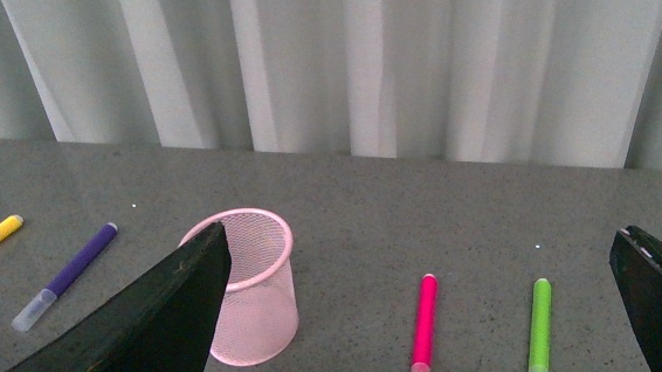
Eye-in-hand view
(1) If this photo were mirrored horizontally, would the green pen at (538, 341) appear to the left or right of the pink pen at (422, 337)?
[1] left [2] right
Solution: [1] left
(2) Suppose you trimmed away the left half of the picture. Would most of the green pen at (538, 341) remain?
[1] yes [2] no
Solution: [1] yes
